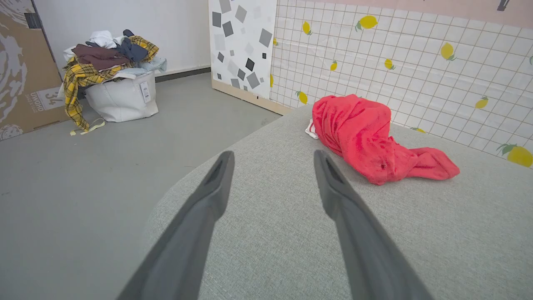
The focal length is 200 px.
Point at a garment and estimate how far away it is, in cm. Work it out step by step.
Position in the image: (104, 57)
Edge pixels: (98, 70), (102, 47)
Apparent size = √((102 - 98)² + (70 - 47)²) = 23 px
True size ≈ 10.9 cm
Distance = focal length · true size / apparent size = 200 · 10.9 / 23 = 94.8 cm
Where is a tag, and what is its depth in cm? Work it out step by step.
Position in the image: (145, 90)
Edge pixels: (143, 82), (147, 102)
Apparent size = √((147 - 143)² + (102 - 82)²) = 20 px
True size ≈ 11.1 cm
Distance = focal length · true size / apparent size = 200 · 11.1 / 20 = 111.0 cm
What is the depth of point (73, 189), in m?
0.763
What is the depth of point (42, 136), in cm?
104.3
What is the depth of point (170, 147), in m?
1.008
